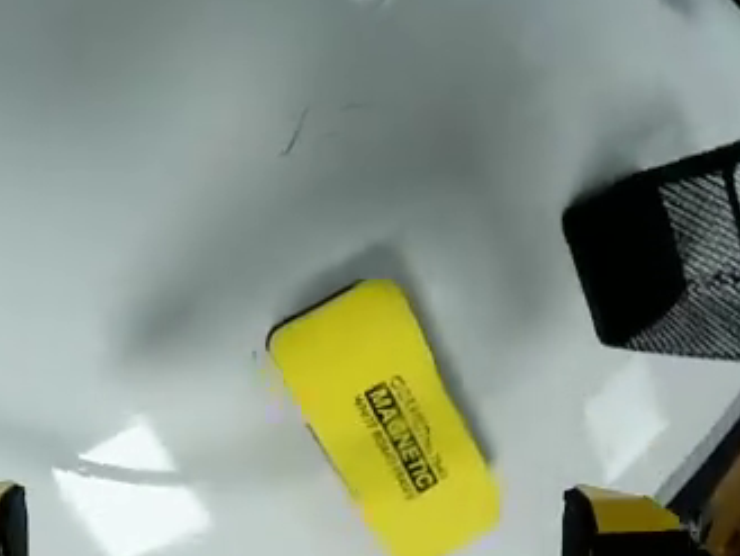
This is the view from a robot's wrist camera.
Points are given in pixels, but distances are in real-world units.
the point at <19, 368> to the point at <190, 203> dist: 9.8 centimetres
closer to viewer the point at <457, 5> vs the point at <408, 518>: the point at <408, 518>
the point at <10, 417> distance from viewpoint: 14.7 centimetres
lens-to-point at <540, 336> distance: 20.3 centimetres
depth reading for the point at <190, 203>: 16.9 centimetres
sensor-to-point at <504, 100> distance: 20.4 centimetres
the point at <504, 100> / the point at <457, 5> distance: 5.2 centimetres
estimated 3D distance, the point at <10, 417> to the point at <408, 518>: 16.4 centimetres
